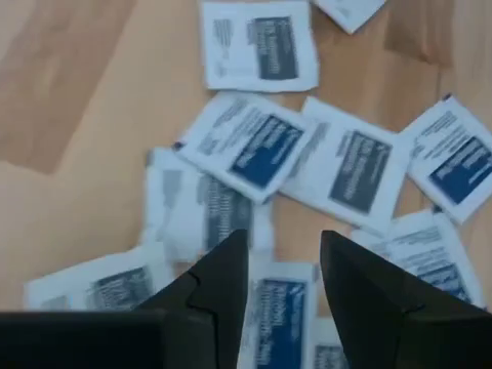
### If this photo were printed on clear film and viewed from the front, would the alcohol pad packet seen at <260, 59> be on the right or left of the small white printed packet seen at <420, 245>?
left

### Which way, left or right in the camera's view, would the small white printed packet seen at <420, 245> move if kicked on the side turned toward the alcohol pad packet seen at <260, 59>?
right

